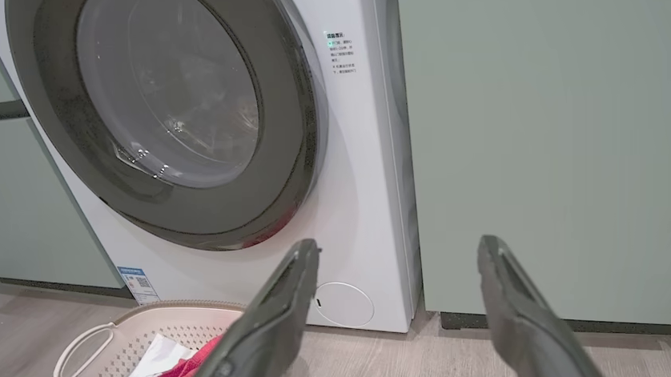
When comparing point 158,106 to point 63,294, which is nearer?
point 158,106

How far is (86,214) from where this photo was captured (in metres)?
0.801

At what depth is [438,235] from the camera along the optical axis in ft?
1.870

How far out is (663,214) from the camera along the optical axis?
44.8cm

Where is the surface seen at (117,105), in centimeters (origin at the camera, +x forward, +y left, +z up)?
(67.1, 34.5, 13.3)

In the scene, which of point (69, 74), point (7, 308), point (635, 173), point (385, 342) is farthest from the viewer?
point (7, 308)

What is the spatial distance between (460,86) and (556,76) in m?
0.109

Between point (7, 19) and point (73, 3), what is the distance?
0.342 ft

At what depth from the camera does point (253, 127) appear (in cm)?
59.5

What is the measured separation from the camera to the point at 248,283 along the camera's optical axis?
0.751 metres

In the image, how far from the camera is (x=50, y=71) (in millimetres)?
625

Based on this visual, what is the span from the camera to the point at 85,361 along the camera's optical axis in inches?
25.30

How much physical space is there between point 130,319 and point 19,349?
1.419ft

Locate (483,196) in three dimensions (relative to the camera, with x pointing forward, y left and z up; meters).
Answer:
(0.515, -0.203, -0.012)

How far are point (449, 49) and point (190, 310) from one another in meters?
0.584

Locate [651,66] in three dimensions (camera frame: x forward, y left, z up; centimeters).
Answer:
(37.7, -34.5, 13.4)

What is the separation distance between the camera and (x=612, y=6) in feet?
1.192

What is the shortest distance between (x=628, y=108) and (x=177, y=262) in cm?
77.4

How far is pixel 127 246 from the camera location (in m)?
0.808

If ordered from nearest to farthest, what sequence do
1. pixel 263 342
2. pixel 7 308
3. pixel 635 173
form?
pixel 263 342
pixel 635 173
pixel 7 308

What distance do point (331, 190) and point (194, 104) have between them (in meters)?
0.250

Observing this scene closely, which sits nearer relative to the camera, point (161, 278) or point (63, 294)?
point (161, 278)

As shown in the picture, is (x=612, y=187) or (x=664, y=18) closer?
(x=664, y=18)
